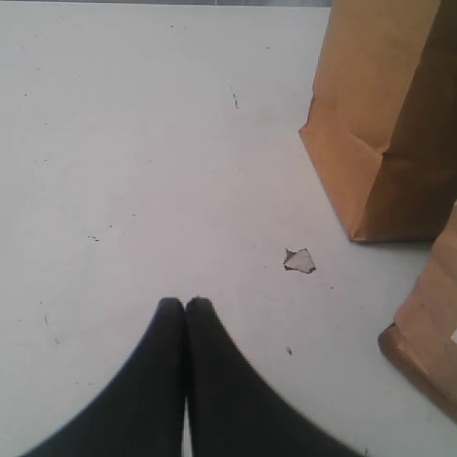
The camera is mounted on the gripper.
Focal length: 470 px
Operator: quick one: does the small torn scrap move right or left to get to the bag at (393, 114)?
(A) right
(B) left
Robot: (A)
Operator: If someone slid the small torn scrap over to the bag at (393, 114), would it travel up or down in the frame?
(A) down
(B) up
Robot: (B)
